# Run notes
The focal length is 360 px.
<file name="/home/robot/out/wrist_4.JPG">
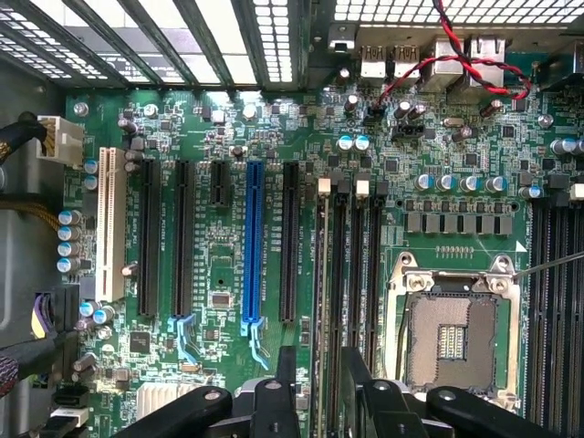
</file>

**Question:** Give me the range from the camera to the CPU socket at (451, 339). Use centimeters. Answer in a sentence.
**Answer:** I'd estimate 20.7 cm.

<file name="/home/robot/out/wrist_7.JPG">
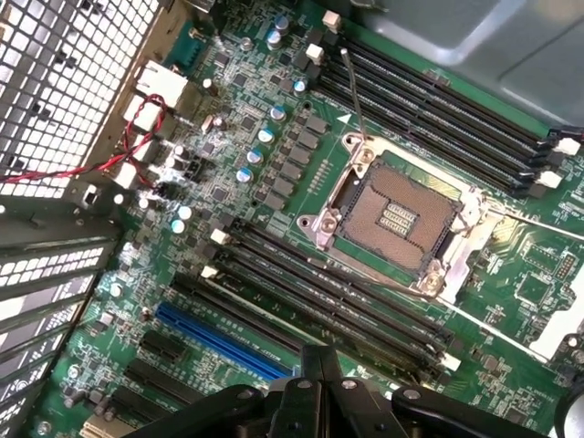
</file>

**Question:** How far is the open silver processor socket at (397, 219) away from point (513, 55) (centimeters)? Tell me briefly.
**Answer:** Roughly 10.1 cm.

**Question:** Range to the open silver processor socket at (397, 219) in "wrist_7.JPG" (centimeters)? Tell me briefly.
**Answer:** About 21.5 cm.

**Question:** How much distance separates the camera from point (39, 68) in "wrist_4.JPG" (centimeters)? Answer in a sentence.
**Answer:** I'd say 18.7 cm.

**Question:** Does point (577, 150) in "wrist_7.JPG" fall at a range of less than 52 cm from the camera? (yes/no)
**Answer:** yes

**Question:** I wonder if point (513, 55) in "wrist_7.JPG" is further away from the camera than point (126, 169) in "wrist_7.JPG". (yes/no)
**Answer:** no

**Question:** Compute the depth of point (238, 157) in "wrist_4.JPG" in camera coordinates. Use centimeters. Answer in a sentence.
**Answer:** I'd say 21.1 cm.

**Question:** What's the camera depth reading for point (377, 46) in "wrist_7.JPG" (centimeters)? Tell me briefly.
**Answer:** Maybe 21.3 cm.

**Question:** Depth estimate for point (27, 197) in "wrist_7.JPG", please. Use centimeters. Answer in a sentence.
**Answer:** I'd estimate 16.2 cm.

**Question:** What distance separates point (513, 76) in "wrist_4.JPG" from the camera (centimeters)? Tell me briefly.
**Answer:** About 20.1 cm.

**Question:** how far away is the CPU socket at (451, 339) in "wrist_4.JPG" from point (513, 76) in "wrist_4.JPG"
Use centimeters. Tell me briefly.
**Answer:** Looks like 15.4 cm.

